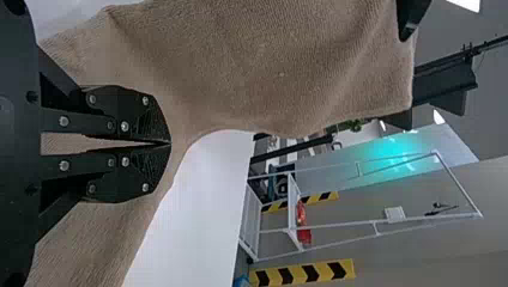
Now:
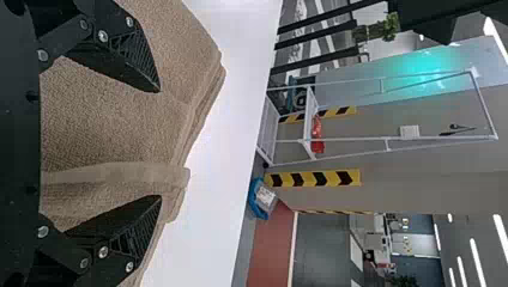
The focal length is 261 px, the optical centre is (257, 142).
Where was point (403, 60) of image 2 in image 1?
[371, 146]
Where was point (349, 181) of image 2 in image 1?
[342, 273]
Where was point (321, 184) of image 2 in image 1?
[313, 280]
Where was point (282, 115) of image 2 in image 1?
[264, 203]
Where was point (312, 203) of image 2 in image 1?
out of view
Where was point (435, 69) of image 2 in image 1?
[403, 153]
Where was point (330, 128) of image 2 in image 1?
[315, 214]
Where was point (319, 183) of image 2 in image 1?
[310, 279]
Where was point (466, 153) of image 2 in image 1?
[456, 233]
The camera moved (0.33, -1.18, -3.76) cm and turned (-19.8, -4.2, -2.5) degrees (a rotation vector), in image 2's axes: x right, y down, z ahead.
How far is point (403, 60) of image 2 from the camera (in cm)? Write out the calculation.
Match in image 1: (371, 146)
Lens distortion: small
Corrected for the turn = (371, 146) rotated by (19.8, 4.2, 2.5) degrees = (404, 57)
Shift in y = 57 - 60 = -3 px, too small to triangulate
Estimated depth: about 224.5 cm
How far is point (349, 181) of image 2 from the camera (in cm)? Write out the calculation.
Match in image 1: (342, 273)
Lens distortion: small
Corrected for the turn = (342, 273) rotated by (19.8, 4.2, 2.5) degrees = (350, 179)
Shift in y = 179 - 181 = -2 px, too small to triangulate
Estimated depth: about 196.6 cm
